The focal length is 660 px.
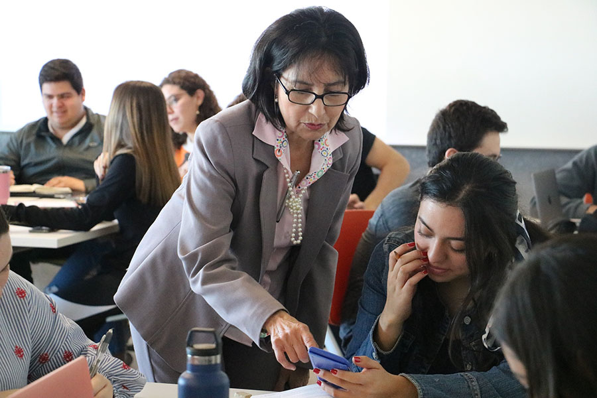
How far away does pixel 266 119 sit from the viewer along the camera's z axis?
4.86 feet

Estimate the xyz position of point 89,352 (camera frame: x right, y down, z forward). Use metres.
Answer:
(-0.44, 0.32, 1.39)

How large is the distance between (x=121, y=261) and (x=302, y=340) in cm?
194

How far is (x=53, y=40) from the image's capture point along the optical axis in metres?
5.09

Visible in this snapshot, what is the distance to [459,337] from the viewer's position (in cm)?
146

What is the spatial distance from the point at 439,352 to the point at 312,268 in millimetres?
379

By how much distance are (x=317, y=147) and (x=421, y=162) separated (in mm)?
3462

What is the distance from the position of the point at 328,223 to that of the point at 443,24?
3537mm

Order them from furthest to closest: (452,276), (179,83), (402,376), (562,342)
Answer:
(179,83) → (452,276) → (402,376) → (562,342)

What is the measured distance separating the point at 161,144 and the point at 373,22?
2502 mm

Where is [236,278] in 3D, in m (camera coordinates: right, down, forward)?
(-0.13, 0.16, 1.35)

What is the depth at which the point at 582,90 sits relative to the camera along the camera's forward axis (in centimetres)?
470

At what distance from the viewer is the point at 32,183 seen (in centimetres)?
392

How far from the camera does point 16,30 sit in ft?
16.7

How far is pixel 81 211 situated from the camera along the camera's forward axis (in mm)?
2795

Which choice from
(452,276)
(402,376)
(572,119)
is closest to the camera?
(402,376)

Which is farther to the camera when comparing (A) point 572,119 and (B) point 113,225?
(A) point 572,119

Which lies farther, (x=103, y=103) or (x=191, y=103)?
(x=103, y=103)

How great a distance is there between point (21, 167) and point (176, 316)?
9.23 ft

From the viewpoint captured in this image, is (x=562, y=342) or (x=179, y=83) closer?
(x=562, y=342)

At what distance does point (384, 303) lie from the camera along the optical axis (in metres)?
1.55

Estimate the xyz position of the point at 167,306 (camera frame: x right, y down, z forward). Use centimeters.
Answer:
(-31, 25, 155)

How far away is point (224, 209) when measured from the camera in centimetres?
142
